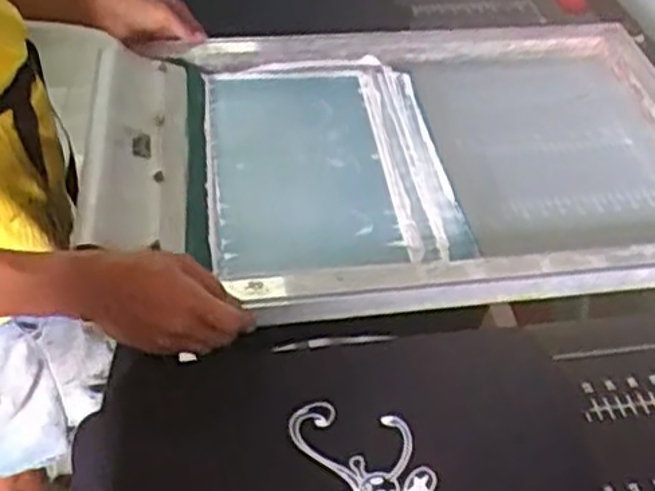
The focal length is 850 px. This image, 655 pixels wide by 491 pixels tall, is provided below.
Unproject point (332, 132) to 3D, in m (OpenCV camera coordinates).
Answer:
(0.006, -0.133, 0.998)

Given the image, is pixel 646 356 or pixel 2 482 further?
pixel 2 482

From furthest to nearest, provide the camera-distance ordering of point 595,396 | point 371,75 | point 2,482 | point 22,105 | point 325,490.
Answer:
point 2,482 → point 371,75 → point 22,105 → point 595,396 → point 325,490

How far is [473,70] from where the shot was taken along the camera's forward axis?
3.573 feet

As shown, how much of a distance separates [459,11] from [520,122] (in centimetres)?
39.7

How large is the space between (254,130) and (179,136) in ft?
0.479

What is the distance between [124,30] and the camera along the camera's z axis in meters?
1.174

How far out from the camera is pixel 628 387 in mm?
701

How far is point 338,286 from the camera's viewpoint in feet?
2.500

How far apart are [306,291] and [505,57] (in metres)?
0.512

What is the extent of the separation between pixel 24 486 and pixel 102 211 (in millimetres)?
585

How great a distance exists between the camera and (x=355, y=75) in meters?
1.082

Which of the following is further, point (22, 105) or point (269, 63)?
point (269, 63)

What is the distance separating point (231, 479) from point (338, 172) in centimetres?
42.4

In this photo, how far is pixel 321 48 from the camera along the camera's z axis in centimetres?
113.2

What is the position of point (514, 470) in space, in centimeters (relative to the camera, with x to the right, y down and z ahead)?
(14.3, 17.1, 63.9)

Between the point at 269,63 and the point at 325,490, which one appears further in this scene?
the point at 269,63

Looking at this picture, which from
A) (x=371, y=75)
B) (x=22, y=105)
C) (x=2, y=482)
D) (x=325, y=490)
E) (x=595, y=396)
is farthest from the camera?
(x=2, y=482)

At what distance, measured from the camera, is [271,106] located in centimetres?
106.0

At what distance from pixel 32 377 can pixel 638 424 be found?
2.306ft

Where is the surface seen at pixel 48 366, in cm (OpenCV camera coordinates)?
(-33.5, 14.6, 104.9)

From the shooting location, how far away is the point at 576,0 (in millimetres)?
1400

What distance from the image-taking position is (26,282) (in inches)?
26.33
